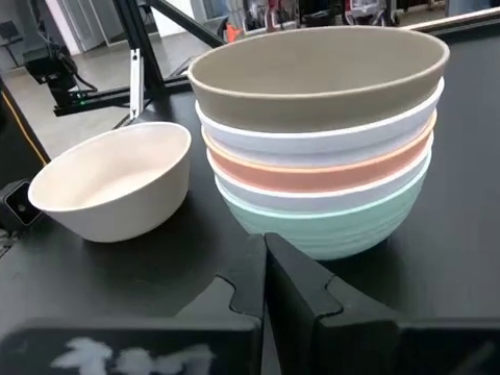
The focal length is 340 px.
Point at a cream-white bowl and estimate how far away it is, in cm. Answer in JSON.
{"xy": [108, 189], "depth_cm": 40.9}
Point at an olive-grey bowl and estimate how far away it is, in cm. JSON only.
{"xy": [324, 78], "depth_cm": 26.6}
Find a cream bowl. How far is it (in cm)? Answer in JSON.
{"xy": [282, 202], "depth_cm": 18.7}
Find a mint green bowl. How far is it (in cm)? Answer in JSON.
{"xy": [330, 235], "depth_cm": 19.3}
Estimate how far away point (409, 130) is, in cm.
16.2
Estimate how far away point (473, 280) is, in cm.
21.5
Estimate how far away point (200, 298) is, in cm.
6.4
